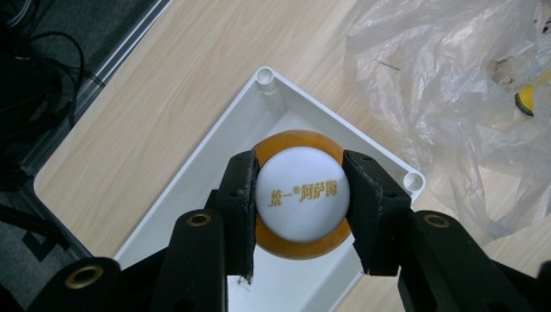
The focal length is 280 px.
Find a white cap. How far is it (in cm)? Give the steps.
Position in the image: (303, 190)
Edges: (302, 147), (302, 242)
Size in pixels = 242 - 147 = 95 px
Real size ≈ 3.1 cm
Depth = focal length · real size / size in pixels = 280 · 3.1 / 95 = 9.1 cm
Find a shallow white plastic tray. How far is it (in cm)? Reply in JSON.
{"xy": [296, 285], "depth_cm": 33.3}
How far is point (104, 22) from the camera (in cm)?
119.9
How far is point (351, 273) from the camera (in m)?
0.307
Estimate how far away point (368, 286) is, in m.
0.321
